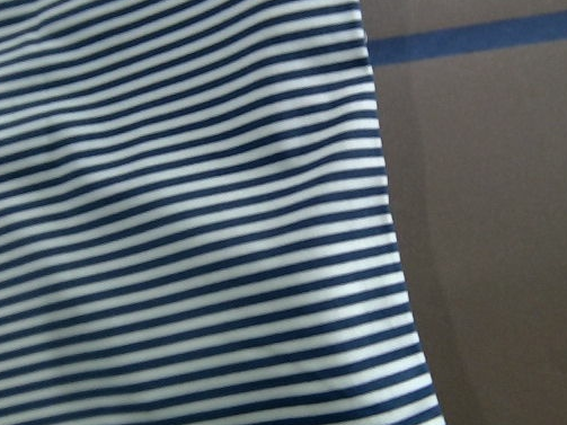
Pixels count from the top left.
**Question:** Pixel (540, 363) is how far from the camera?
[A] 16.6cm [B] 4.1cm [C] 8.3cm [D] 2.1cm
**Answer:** [A]

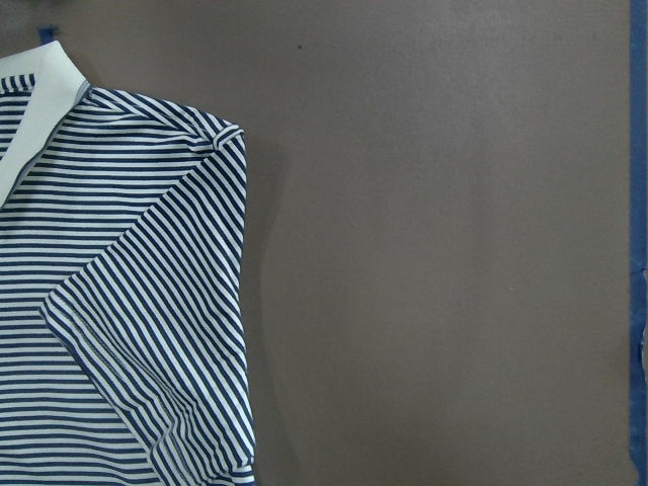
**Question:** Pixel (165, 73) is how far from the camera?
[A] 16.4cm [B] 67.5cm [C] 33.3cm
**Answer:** [C]

